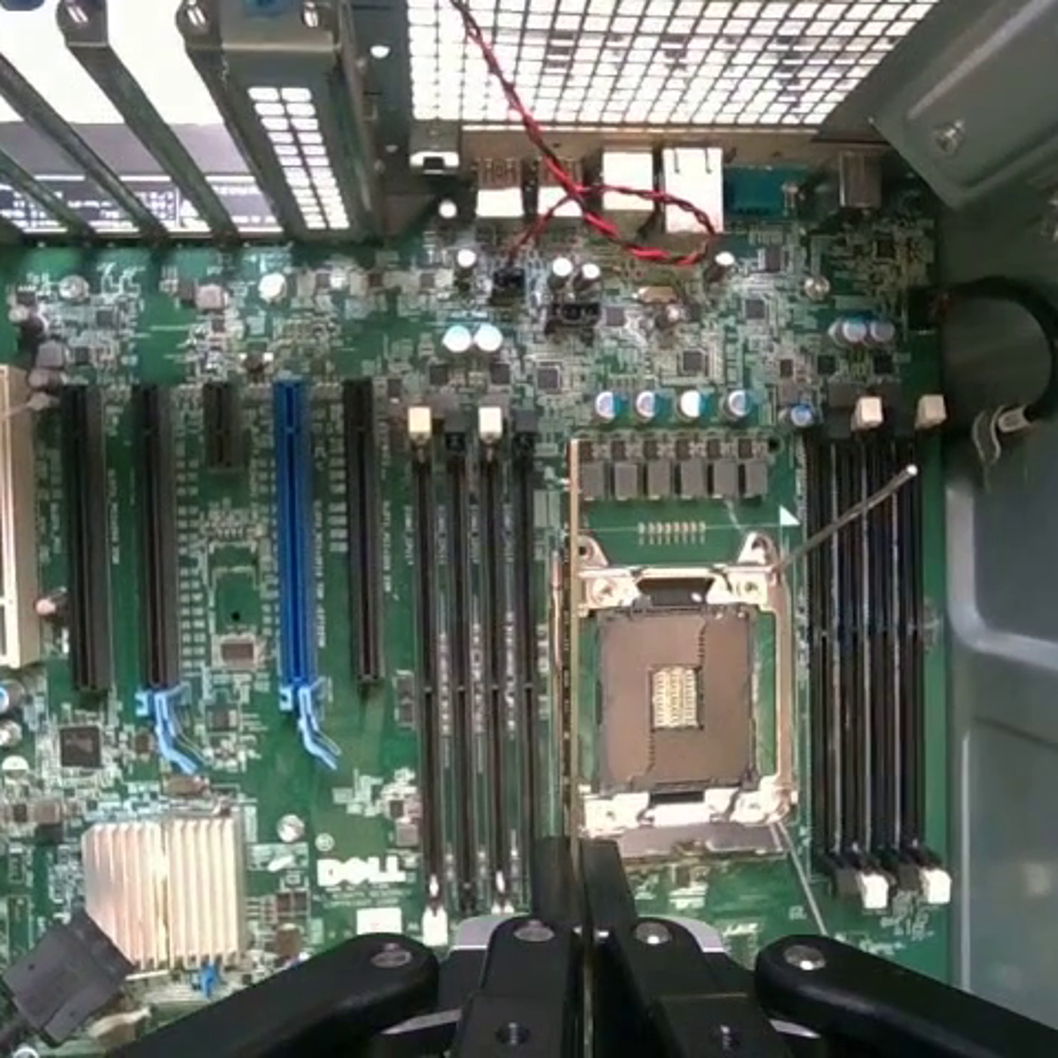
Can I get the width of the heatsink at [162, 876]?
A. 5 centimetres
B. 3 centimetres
A. 5 centimetres

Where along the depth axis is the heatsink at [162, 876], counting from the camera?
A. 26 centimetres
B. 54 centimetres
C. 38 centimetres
A. 26 centimetres

